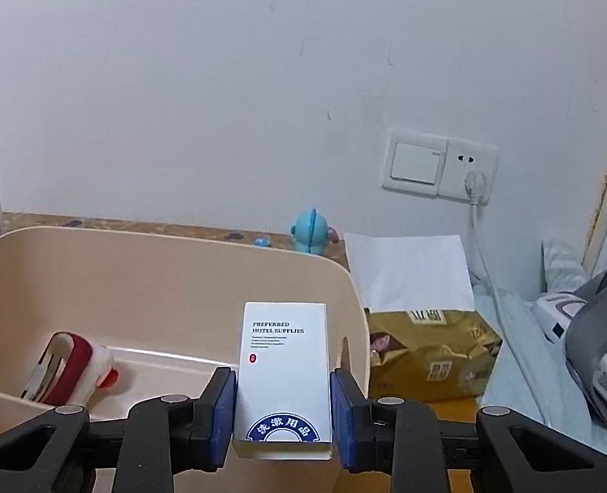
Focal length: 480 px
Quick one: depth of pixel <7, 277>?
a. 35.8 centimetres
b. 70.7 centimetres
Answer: a
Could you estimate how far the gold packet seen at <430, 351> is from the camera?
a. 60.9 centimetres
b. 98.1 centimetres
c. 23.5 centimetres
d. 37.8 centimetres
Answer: d
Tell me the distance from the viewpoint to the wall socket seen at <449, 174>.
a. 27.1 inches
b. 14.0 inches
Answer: a
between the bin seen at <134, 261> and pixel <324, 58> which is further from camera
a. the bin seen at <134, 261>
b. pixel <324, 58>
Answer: b
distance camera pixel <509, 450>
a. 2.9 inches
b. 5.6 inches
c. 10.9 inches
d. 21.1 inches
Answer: a
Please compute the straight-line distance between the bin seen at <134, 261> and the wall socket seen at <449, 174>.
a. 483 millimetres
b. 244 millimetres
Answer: a
